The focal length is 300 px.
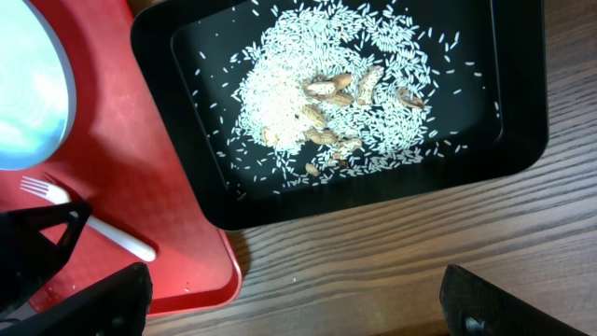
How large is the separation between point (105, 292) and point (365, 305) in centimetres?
30.3

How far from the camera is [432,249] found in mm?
290

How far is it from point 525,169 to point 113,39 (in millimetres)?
345

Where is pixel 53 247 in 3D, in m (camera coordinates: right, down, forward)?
(-0.213, 0.071, 0.264)

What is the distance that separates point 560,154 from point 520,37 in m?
0.109

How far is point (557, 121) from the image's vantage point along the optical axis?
236 millimetres

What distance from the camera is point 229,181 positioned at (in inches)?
11.57

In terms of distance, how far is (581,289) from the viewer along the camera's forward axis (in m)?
0.282

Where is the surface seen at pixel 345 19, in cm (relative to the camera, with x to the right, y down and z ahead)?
(3.8, -11.3, 22.9)

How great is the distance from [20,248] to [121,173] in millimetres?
100

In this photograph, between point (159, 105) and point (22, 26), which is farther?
point (22, 26)

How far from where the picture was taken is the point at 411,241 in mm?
290

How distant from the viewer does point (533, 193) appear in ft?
0.847

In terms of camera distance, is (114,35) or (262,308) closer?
(114,35)

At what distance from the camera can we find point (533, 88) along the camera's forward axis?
0.205 meters

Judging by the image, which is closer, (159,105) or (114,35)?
(159,105)

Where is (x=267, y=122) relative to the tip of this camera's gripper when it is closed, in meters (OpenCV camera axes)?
(-0.025, -0.074, 0.170)

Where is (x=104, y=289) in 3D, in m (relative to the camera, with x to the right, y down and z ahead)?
(-0.046, 0.030, 0.073)

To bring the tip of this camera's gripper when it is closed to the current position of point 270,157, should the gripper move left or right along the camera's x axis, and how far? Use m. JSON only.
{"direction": "left", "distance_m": 0.022}

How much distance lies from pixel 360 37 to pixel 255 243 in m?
0.218

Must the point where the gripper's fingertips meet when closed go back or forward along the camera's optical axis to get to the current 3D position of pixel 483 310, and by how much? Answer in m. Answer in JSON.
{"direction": "back", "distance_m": 0.021}

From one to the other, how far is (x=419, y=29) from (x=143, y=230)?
1.077 ft

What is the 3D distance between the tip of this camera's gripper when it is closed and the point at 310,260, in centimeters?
22.9

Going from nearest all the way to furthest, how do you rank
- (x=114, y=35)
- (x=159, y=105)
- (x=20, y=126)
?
(x=159, y=105) < (x=114, y=35) < (x=20, y=126)

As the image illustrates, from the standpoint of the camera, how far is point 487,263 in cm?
28.7

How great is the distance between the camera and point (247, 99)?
0.262 metres

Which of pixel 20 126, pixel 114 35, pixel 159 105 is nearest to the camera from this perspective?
pixel 159 105
